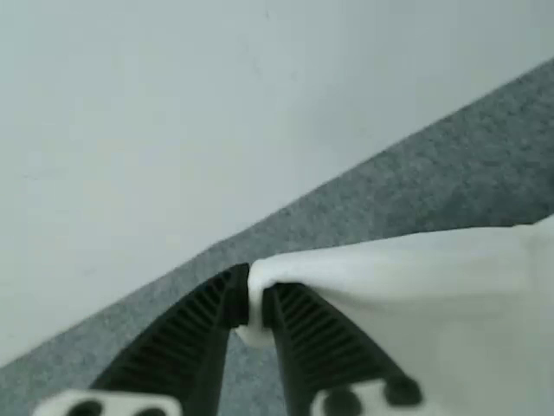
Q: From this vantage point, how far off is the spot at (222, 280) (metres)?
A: Roughly 0.124 m.
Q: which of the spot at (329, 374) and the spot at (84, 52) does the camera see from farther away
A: The spot at (84, 52).
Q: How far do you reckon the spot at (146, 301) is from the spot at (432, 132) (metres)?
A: Roughly 0.348 m.
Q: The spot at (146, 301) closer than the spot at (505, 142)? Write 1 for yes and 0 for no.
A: 0
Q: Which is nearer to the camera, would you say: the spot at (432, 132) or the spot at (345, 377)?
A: The spot at (345, 377).
